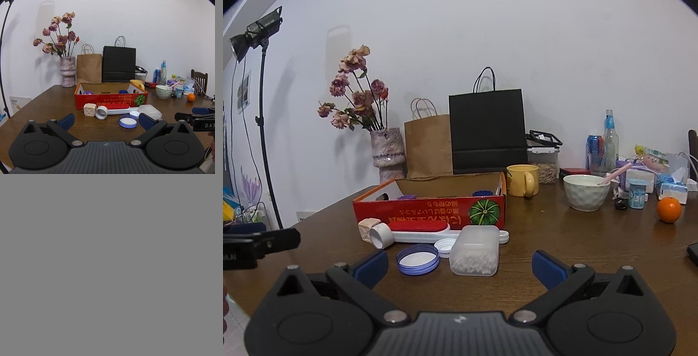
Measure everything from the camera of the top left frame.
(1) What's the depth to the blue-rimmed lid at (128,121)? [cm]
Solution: approximately 32.3cm
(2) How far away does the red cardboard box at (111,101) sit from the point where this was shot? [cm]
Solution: approximately 41.6cm
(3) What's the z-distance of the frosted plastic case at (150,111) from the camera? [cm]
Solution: approximately 32.6cm
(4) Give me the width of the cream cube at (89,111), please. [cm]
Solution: approximately 4.3cm
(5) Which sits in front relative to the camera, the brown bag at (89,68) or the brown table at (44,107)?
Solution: the brown table
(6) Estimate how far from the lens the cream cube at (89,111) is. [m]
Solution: approximately 0.358m
